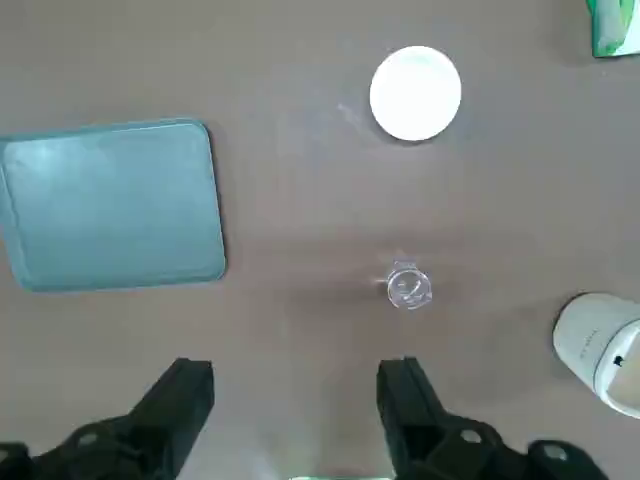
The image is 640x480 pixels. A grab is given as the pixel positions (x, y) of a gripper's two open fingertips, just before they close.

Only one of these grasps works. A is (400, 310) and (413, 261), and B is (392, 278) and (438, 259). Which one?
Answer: A

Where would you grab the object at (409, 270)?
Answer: [[383, 299], [432, 274]]

